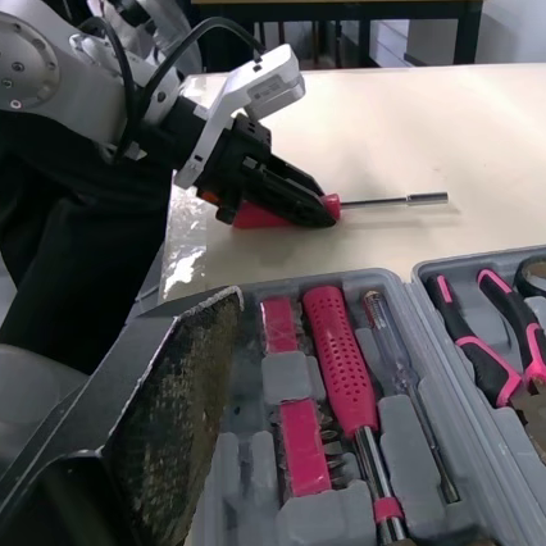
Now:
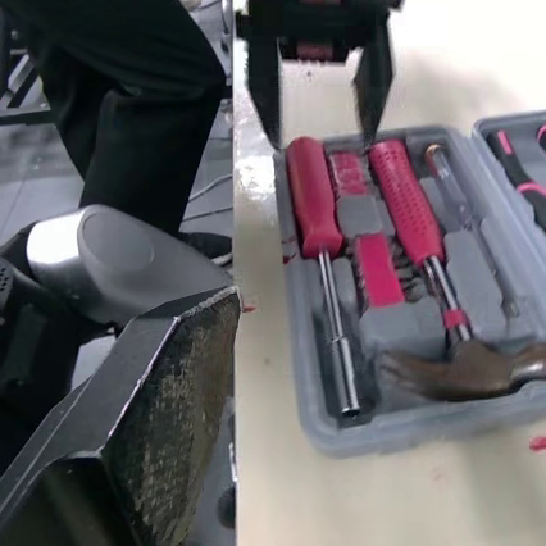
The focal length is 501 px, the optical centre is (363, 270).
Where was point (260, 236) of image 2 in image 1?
hidden
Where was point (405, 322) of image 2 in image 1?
[330, 517]
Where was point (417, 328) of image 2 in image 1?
[343, 525]
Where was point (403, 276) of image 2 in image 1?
[331, 452]
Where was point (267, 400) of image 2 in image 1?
out of view
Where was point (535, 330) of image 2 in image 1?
[476, 519]
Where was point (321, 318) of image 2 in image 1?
[235, 510]
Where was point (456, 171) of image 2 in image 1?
[394, 322]
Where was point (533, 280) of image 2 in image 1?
[475, 457]
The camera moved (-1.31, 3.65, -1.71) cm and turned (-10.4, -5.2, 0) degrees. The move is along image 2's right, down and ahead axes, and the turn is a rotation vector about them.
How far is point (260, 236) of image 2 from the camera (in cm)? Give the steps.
In image 1: hidden, so can't triangulate
Depth ~ 29.1 cm
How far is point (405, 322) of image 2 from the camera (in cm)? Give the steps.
In image 1: (330, 517)
Lens distortion: small
Without the rotation = (330, 517) rotated by (10.4, 5.2, 0) degrees = (376, 412)
Disparity in y = 412 - 322 = 90 px
Pixels from centre = 412 - 270 = 142 px
Depth = (focal length * move down - pixels from centre * move ahead) / disparity = (501 * 3.65 - 142 * (-1.71)) / 90 = (1828.65 - (-242.82)) / 90 = 2071.47 / 90 = 23.0 cm
